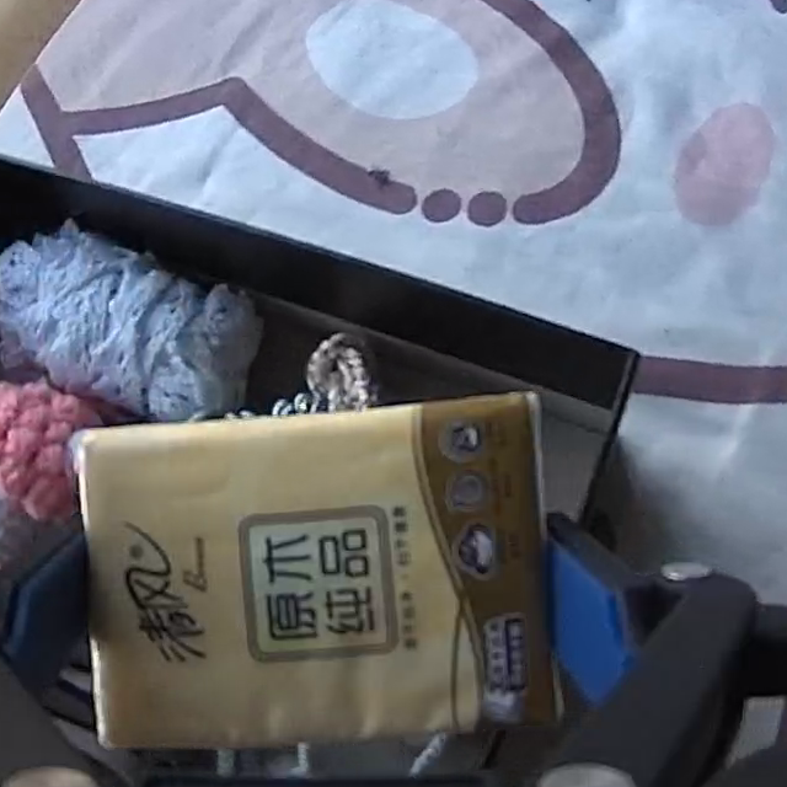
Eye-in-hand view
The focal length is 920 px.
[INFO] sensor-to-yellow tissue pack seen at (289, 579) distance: 122 mm
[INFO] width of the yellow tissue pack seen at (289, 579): 64 mm
